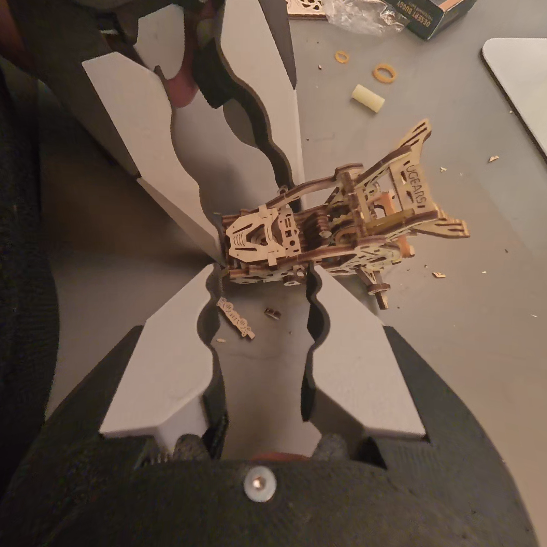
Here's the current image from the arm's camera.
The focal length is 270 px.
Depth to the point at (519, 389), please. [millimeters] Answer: Approx. 170 mm.
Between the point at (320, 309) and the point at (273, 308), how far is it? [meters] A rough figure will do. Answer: Approx. 0.07 m.
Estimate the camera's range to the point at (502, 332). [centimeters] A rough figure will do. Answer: Approx. 18 cm.
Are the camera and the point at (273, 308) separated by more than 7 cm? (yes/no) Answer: Yes.
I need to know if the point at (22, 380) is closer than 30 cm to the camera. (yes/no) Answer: Yes.
